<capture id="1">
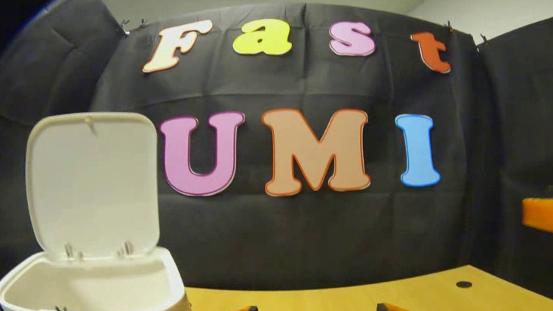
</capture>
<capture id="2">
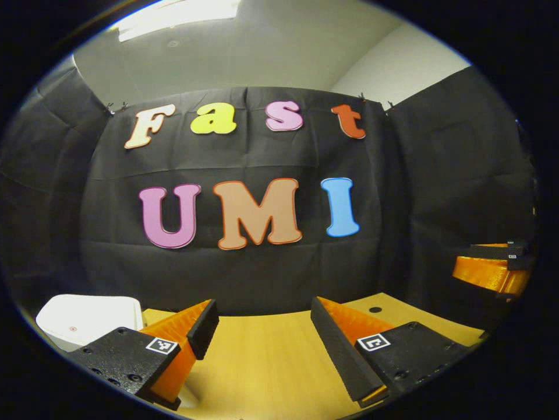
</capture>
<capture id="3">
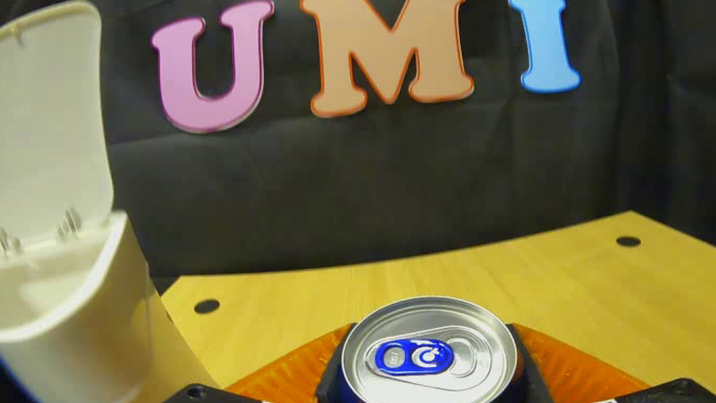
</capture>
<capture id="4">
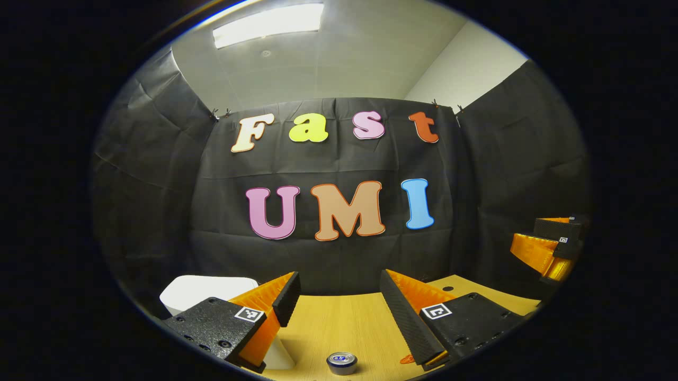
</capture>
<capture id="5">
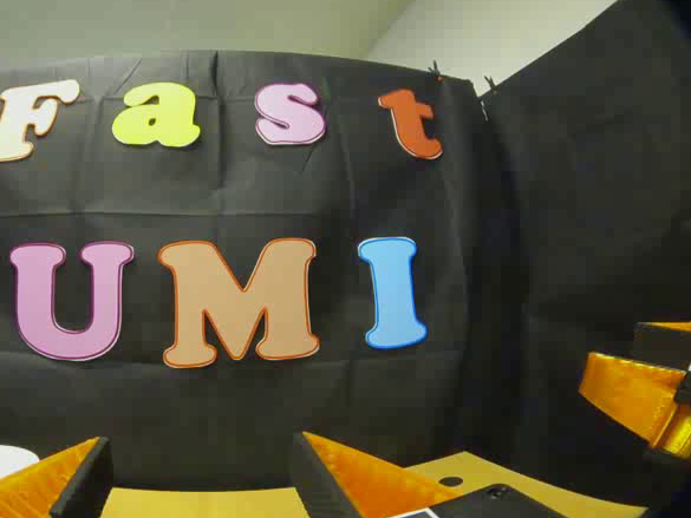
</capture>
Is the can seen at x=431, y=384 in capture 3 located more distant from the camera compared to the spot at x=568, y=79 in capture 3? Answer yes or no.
no
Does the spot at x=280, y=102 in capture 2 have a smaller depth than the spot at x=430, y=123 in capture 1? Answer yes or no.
no
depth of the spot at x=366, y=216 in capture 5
about 947 mm
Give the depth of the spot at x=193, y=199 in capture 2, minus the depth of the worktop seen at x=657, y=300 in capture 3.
390 mm
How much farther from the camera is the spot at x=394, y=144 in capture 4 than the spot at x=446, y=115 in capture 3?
212 mm
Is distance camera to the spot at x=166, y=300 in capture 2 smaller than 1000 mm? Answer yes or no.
yes
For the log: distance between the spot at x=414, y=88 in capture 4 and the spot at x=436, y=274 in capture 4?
about 2327 mm
